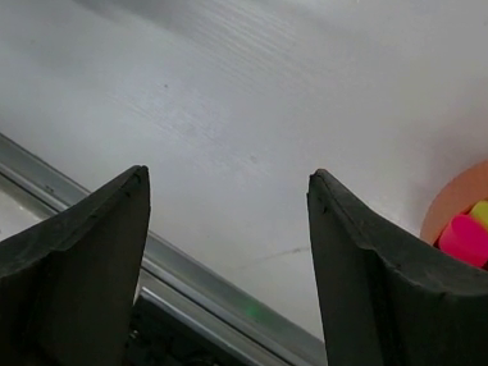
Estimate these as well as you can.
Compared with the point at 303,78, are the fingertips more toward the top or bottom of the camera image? bottom
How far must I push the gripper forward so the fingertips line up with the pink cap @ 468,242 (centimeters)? 3.6 cm
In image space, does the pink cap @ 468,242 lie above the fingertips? no
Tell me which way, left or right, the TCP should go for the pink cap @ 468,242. right
